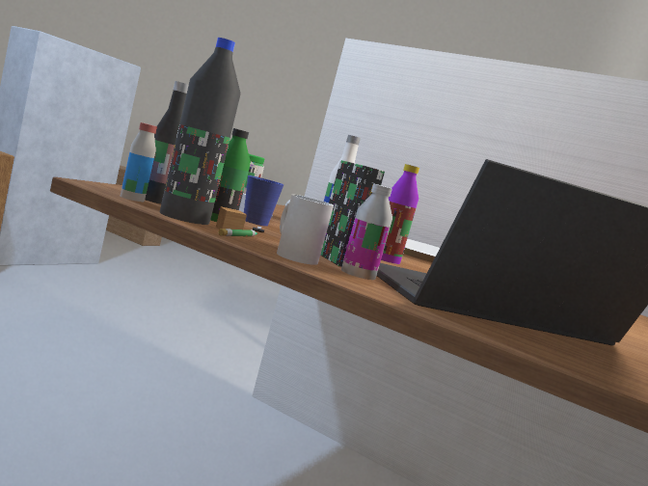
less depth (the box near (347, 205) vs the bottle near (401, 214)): the box
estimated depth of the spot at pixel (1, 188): 2372 mm
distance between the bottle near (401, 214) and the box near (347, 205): 216 mm
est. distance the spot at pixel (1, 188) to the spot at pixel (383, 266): 1973 mm
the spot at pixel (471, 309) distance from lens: 833 mm
